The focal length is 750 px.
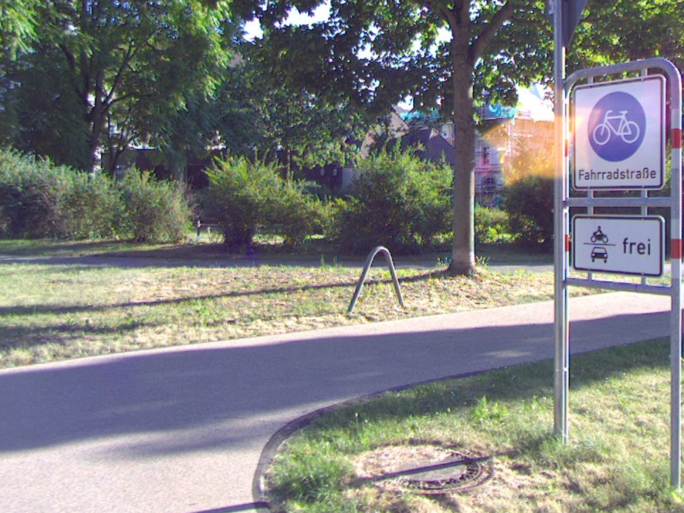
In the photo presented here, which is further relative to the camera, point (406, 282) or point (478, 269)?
point (478, 269)

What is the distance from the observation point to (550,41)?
4285 mm

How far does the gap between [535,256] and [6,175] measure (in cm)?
1543

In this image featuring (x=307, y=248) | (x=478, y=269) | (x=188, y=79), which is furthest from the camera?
(x=188, y=79)

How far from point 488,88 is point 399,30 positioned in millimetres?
2619

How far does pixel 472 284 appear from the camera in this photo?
1078cm

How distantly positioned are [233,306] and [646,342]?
4.54 m

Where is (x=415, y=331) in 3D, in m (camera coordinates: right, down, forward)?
(0.74, 0.72, 7.56)

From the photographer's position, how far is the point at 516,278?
37.3 feet

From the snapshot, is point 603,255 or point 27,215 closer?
point 603,255

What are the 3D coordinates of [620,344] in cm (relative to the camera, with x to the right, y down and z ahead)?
(259, 78, 698)

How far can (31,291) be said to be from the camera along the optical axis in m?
10.7

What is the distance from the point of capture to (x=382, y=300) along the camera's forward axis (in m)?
9.29

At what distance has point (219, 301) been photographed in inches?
362

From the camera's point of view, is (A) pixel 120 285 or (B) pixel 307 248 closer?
(A) pixel 120 285

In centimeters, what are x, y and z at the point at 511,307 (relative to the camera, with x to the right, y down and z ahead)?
(206, 58, 910)

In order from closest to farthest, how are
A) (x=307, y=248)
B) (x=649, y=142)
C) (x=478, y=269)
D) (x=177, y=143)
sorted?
(x=649, y=142) < (x=478, y=269) < (x=307, y=248) < (x=177, y=143)

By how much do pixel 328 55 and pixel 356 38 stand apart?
6.03ft

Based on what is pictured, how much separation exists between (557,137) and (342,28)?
659cm

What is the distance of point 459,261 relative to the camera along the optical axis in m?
11.9

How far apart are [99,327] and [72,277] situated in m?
5.08

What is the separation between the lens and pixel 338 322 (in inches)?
315

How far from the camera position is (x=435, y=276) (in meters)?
11.2
